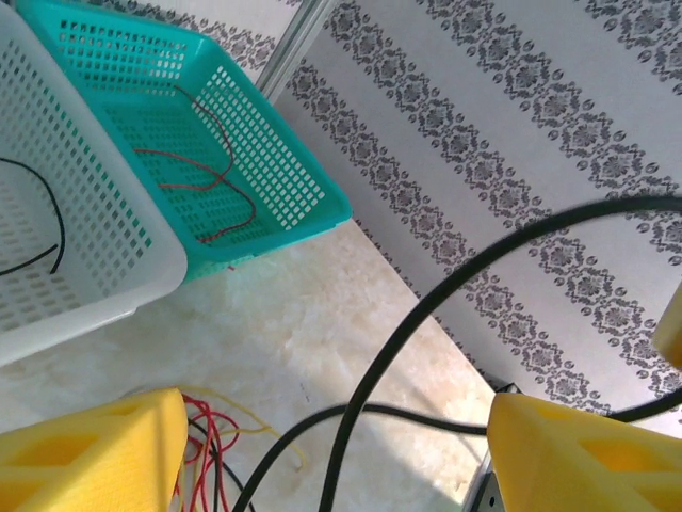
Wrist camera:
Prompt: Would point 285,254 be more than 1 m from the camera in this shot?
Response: No.

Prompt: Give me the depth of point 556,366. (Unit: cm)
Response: About 68.5 cm.

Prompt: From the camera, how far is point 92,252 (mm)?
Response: About 368 mm.

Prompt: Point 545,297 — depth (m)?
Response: About 0.668 m.

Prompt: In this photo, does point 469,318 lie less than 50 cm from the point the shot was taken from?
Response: No.

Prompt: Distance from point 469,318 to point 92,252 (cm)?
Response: About 60.1 cm.

